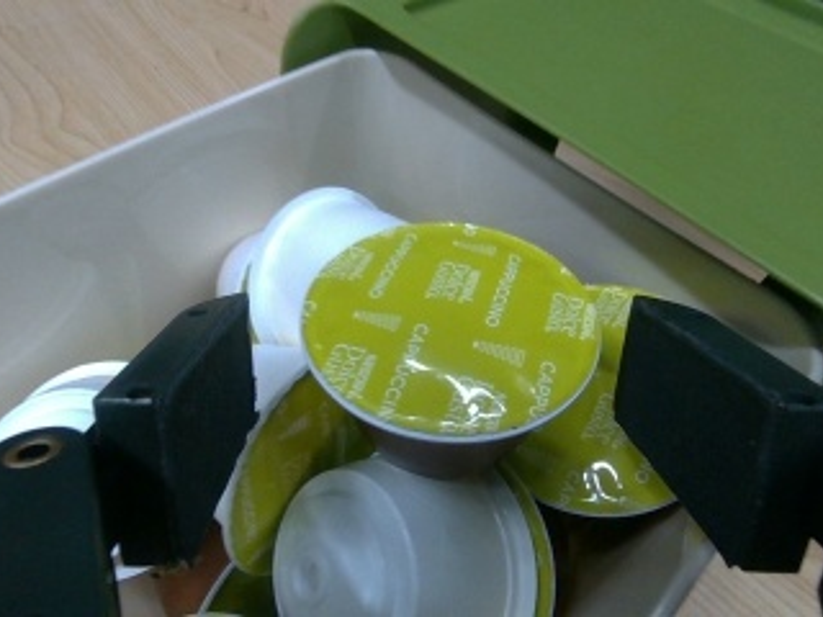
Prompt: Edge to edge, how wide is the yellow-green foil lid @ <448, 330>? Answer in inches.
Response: Approximately 1.9 in.

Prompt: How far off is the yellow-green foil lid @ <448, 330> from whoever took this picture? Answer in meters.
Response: Approximately 0.097 m.

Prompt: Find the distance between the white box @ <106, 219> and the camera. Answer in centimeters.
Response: Approximately 13.2 cm.

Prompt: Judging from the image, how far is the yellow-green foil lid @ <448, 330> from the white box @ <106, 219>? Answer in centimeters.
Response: Approximately 8.8 cm.

